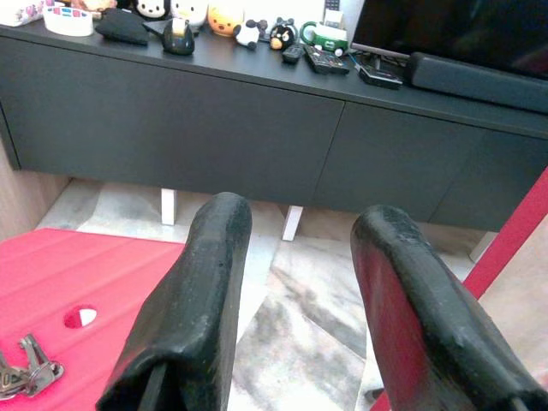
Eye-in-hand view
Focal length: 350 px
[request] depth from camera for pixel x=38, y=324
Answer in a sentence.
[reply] Pixel x=38, y=324 sits 365 millimeters from the camera.
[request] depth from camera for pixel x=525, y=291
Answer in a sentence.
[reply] Pixel x=525, y=291 sits 249 millimeters from the camera.
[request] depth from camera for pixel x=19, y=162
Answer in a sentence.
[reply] Pixel x=19, y=162 sits 860 millimeters from the camera.
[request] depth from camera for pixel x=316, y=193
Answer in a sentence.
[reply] Pixel x=316, y=193 sits 970 millimeters from the camera.
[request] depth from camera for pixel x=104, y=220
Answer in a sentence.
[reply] Pixel x=104, y=220 sits 1114 millimeters from the camera.
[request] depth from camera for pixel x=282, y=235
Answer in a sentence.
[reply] Pixel x=282, y=235 sits 1194 millimeters from the camera.
